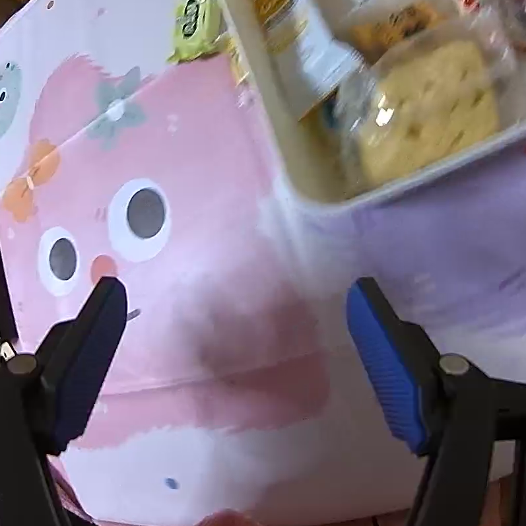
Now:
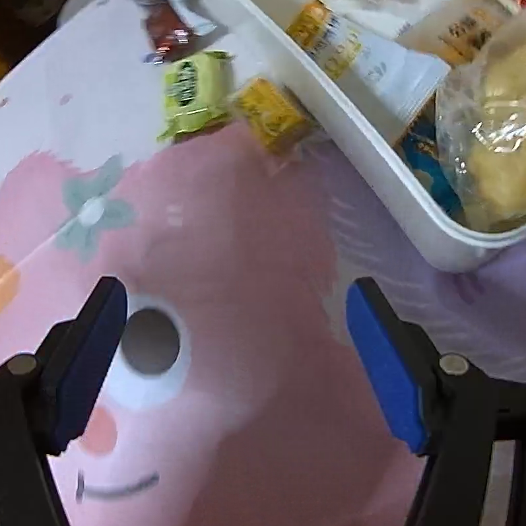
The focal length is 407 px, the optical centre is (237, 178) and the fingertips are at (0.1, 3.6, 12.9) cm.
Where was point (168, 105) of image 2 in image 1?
[176, 34]
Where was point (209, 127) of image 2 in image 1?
[204, 57]
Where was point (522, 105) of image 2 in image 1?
[401, 111]
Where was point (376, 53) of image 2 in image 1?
[312, 35]
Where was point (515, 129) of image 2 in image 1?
[390, 127]
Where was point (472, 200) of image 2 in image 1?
[355, 171]
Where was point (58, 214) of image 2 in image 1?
[91, 110]
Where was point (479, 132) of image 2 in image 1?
[362, 123]
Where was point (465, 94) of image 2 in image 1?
[355, 93]
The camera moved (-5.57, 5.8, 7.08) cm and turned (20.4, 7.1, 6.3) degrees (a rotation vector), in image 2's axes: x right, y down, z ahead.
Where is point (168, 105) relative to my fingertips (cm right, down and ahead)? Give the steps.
In image 1: (176, 34)
Lens distortion: too large to triangulate
Estimated depth ~ 27.4 cm
Right of the camera ~ -4.8 cm
Down from the camera ~ -5.0 cm
Offset = (right, down, depth) - fingertips = (-4.8, -5.0, 27.4) - (0.1, 3.6, 12.9) = (-4.9, -8.6, 14.5) cm
Between the fingers? no
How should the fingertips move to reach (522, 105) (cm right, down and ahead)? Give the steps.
In image 1: (401, 111)
Lens distortion: too large to triangulate
Estimated depth ~ 13.2 cm
Right of the camera ~ 11.4 cm
Down from the camera ~ -2.9 cm
Offset = (right, down, depth) - fingertips = (11.4, -2.9, 13.2) - (0.1, 3.6, 12.9) = (11.3, -6.5, 0.3) cm
Between the fingers? no
